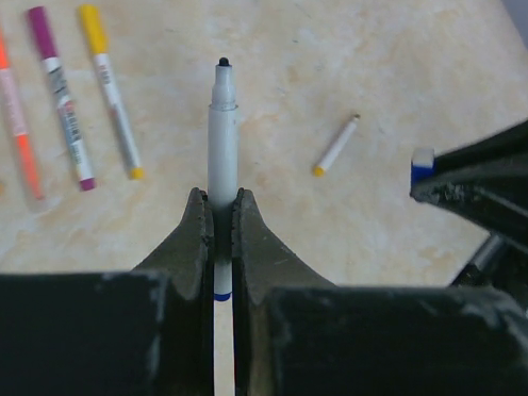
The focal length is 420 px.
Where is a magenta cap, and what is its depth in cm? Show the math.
Pixel: (38, 19)
Edges: (34, 7), (48, 56)
Apparent size = √((48 - 34)² + (56 - 7)²) = 51 px
True size ≈ 3.8 cm
Depth = focal length · true size / apparent size = 420 · 3.8 / 51 = 31.3 cm
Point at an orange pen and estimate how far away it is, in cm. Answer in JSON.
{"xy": [7, 83], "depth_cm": 28.6}
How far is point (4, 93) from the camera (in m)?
0.285
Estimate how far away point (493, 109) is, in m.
0.545
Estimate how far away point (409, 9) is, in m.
0.510
